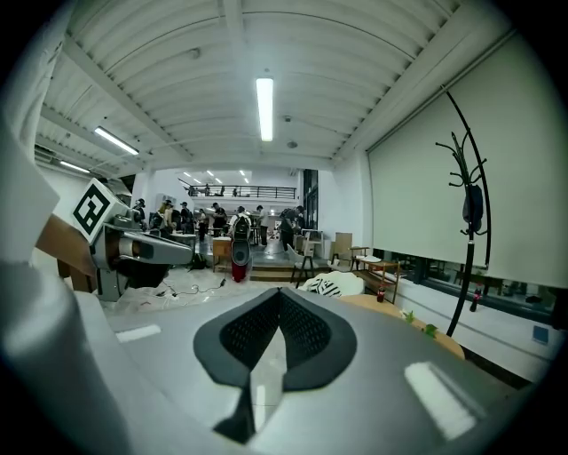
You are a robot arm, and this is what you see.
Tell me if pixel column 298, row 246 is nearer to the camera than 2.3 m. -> No
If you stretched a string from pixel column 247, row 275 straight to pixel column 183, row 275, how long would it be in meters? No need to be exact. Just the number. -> 1.3
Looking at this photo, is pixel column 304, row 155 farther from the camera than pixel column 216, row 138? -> Yes
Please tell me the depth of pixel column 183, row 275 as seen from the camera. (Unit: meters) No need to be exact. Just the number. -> 2.3
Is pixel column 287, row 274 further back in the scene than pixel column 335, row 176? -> No
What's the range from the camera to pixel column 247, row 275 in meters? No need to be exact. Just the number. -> 2.7
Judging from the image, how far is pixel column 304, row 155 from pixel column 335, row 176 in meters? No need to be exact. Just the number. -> 1.0
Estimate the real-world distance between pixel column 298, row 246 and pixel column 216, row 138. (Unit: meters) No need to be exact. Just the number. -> 3.6
